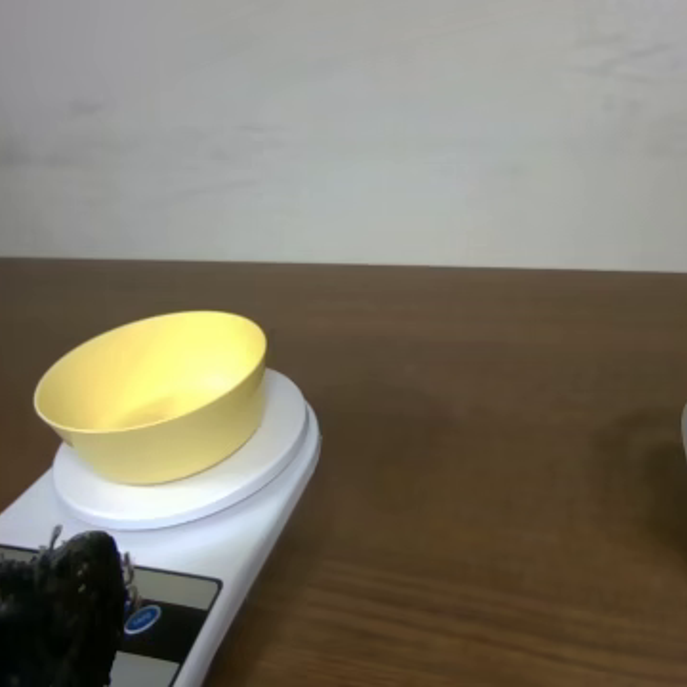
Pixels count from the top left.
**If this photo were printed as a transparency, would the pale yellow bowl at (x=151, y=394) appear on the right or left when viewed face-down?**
right

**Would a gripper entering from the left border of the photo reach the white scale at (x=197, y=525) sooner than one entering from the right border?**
yes

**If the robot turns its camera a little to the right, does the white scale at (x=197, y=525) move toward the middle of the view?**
no

